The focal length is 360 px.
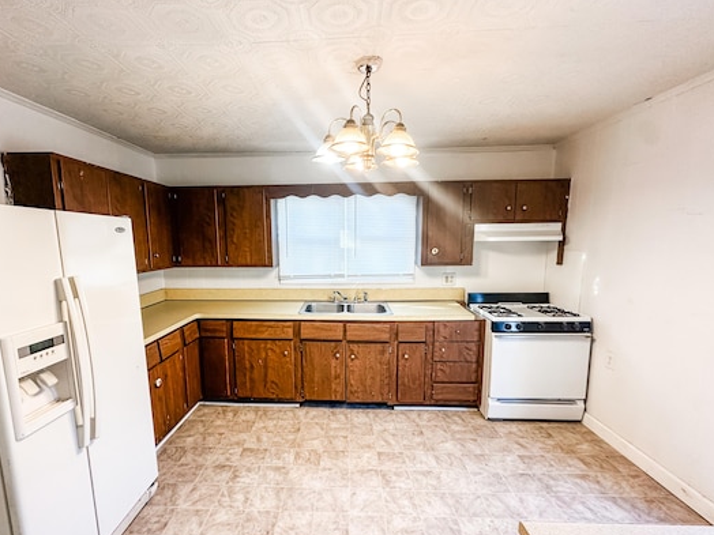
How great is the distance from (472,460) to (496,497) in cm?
36

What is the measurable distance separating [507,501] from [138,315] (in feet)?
8.09

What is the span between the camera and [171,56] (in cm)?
174

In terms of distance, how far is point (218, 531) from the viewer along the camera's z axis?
71.8 inches

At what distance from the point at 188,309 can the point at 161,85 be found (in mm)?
1974

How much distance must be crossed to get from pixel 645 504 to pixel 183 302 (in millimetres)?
3961

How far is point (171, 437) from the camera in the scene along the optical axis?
269 cm

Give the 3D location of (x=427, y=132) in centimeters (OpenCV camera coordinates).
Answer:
(58, -113, 323)

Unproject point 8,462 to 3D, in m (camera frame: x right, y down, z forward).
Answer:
(-1.27, 0.71, 1.17)

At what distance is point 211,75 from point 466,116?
179 cm

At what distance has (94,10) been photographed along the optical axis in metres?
1.36

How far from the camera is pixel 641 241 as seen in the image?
2634mm

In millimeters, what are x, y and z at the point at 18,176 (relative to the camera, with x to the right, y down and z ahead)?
(-2034, -542, 2044)

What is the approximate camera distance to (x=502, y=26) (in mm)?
1640

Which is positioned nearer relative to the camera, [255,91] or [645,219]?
[255,91]

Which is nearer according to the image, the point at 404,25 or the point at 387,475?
the point at 404,25

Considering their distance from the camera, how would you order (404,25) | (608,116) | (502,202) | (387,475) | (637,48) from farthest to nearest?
(502,202)
(608,116)
(387,475)
(637,48)
(404,25)

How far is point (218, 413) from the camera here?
10.2 ft

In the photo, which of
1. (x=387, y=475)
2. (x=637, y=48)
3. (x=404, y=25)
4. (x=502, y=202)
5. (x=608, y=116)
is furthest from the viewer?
(x=502, y=202)

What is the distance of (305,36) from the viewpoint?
1634 mm

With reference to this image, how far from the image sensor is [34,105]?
2.25m

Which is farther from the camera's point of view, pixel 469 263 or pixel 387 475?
pixel 469 263

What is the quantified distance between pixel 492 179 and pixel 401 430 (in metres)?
2.56
